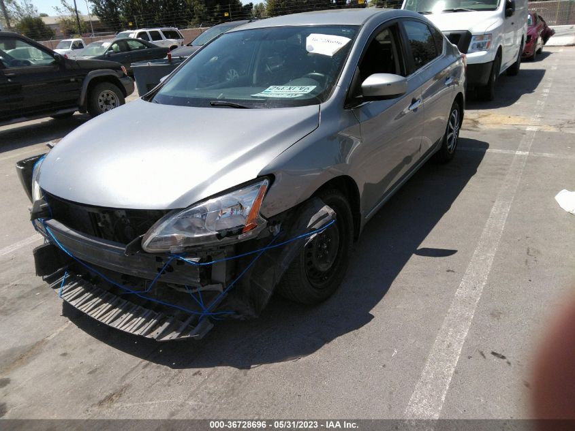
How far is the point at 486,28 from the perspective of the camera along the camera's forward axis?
8.35m

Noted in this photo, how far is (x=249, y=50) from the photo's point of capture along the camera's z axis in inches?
151

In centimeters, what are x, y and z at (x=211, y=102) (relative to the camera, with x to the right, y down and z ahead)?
(-54, -81, 336)

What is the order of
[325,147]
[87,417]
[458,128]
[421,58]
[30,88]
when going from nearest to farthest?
[87,417] < [325,147] < [421,58] < [458,128] < [30,88]

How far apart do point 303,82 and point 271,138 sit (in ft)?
2.60

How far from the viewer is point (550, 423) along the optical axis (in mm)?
2204

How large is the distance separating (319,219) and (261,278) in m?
0.48

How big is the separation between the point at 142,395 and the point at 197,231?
0.92 meters

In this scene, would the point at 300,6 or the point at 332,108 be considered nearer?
the point at 332,108

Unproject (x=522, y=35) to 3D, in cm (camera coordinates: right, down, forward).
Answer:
(559, -427, 1118)

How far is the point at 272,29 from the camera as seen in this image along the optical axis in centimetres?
392

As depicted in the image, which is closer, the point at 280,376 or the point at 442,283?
the point at 280,376

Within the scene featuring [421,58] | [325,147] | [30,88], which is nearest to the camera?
[325,147]

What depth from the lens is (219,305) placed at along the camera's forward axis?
264cm

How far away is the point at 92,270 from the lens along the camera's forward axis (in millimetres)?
2886

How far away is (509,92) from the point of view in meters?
9.96

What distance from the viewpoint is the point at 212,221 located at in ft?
7.86

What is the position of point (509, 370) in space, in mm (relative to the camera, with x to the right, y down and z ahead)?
(1187, 825, 2511)

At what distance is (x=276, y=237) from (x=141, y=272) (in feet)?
2.48

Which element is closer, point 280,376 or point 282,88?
point 280,376

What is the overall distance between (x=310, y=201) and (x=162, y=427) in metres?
1.44

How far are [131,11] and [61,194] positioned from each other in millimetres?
49588

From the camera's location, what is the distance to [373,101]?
11.2 feet
